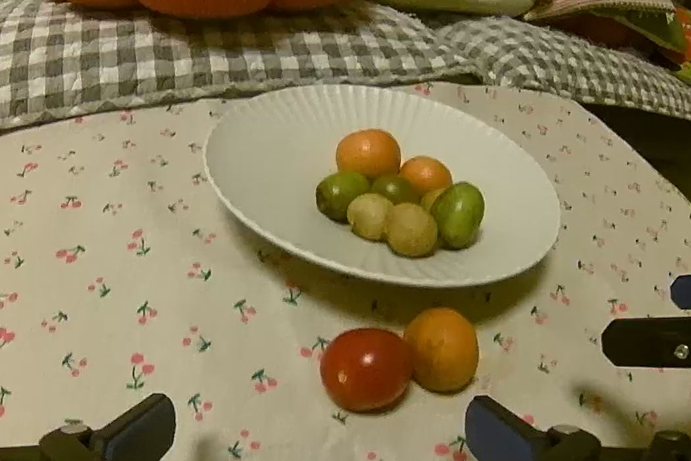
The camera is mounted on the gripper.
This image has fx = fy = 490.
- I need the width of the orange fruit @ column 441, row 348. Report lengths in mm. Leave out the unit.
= 29
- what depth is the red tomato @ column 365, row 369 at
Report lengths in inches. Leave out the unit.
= 7.5
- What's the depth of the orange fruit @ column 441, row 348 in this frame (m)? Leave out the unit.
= 0.200
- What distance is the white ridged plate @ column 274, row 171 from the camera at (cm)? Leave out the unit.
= 28.9
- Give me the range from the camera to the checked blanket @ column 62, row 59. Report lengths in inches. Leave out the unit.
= 13.1
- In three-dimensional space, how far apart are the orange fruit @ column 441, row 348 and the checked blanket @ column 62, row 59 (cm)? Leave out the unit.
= 36.1
